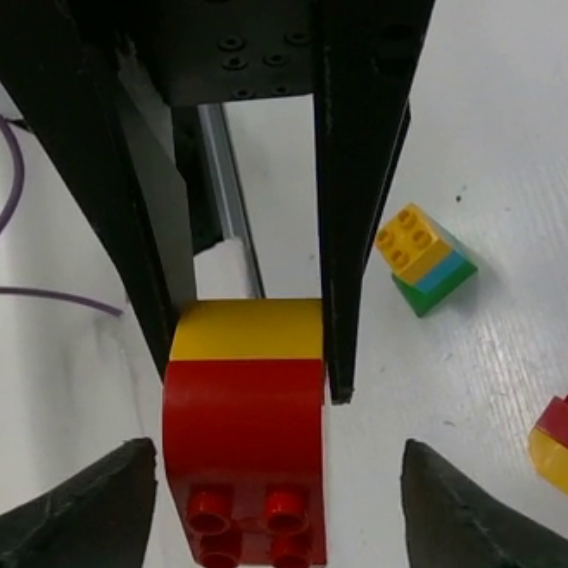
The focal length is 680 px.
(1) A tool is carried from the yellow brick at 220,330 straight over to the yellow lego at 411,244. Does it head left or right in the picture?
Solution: right
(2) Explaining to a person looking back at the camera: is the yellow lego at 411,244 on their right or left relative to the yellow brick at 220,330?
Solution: left
